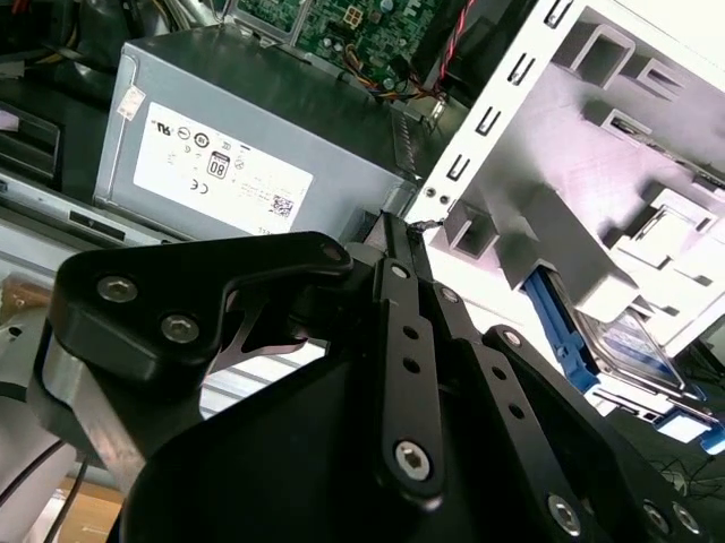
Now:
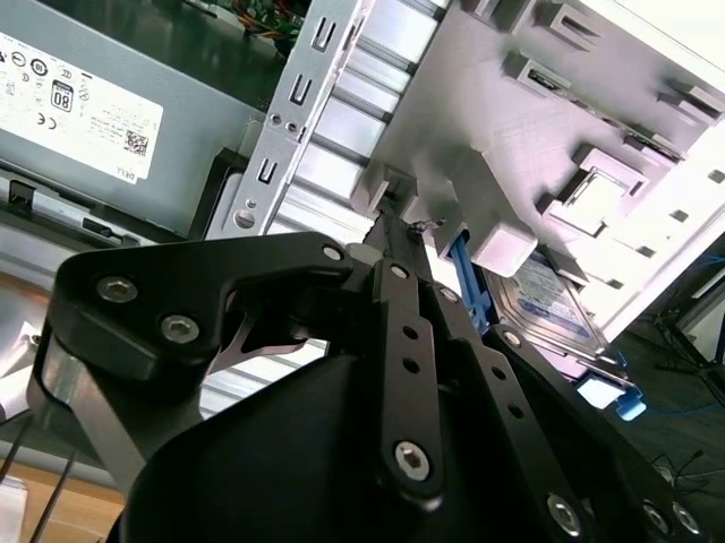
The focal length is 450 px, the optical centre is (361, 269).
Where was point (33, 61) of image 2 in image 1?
[197, 135]
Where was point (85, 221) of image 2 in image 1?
hidden
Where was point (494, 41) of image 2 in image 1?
[577, 88]
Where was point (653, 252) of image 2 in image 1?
[710, 281]
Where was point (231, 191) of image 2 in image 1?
hidden
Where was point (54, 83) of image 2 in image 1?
[213, 153]
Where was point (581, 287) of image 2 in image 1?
[647, 318]
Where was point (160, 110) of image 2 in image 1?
[309, 178]
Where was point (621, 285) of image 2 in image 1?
[676, 312]
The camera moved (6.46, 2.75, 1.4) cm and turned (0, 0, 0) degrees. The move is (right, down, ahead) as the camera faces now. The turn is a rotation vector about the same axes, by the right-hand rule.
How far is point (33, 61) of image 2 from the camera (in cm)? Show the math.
In image 1: (197, 135)
Lens distortion: small
With the camera's turn undone = (197, 135) rotated by (0, 0, 0) degrees = (197, 135)
Parallax in x = 197 - 33 = 164 px
Pixels from centre = 197 - 361 = -164 px
Depth = (focal length · move right - pixels from centre · move ahead) / parallax = (450 · 6.46 - (-164) · 1.4) / 164 = (2907 - (-229.6)) / 164 = 3136.6 / 164 = 19.1 cm
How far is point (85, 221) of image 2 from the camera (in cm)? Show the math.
In image 1: hidden, so can't triangulate
Estimated depth ≈ 21.5 cm
